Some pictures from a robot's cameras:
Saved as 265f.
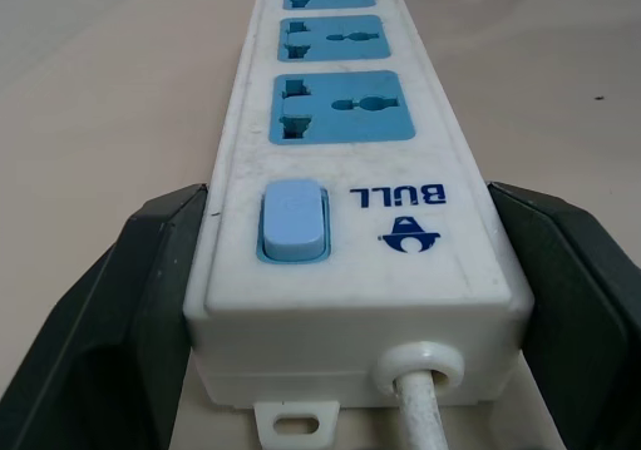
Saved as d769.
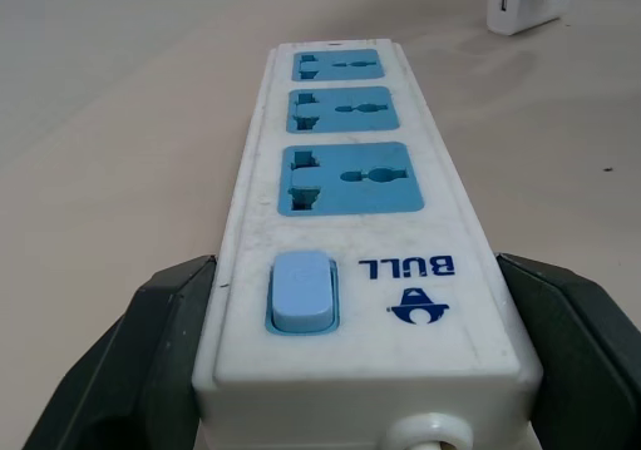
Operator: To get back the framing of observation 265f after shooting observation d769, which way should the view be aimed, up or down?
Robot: down
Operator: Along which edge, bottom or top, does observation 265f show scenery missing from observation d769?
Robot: bottom
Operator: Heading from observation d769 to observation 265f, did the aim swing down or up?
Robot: down
